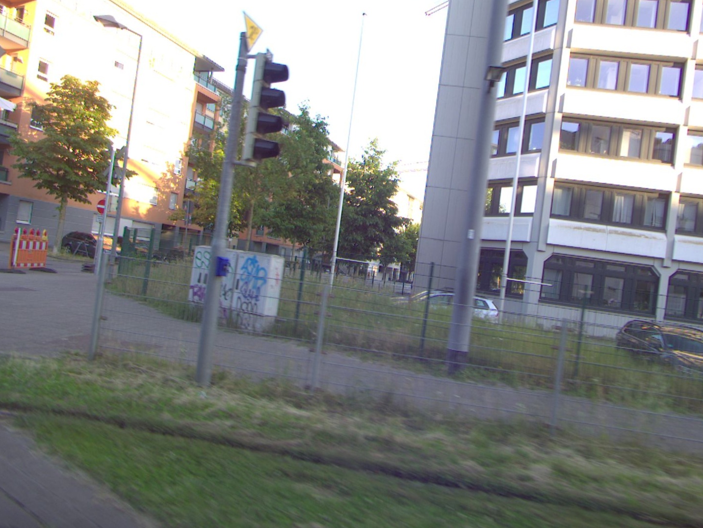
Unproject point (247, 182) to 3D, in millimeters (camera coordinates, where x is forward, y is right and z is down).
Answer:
(12496, -2593, -1967)

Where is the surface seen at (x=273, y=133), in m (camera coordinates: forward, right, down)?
(5.30, -0.83, -1.35)

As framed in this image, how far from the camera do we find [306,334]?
30.0 ft

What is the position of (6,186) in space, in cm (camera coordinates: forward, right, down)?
(3013, -2009, -436)

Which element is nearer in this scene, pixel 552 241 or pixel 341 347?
pixel 341 347

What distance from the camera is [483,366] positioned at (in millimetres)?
7940

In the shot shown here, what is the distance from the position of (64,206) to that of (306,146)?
2065 cm

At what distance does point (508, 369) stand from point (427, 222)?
75.7ft

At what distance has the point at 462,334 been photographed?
7.45 meters

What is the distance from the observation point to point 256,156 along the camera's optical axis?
5.19 meters

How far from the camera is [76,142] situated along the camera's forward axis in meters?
25.8

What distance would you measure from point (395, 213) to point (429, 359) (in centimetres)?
1768

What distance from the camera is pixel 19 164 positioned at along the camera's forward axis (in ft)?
100

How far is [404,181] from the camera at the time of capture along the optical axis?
27015mm

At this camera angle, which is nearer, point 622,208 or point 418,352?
point 418,352

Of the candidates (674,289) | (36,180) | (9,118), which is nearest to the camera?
(674,289)

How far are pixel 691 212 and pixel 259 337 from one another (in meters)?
23.2

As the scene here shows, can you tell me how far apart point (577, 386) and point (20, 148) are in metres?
27.3

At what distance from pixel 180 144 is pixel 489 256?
28.2 m

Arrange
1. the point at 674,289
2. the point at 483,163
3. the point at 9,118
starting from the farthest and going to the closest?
the point at 9,118, the point at 674,289, the point at 483,163

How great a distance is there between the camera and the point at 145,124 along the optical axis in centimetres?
3822

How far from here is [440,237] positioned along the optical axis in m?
30.2

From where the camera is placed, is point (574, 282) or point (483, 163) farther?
point (574, 282)
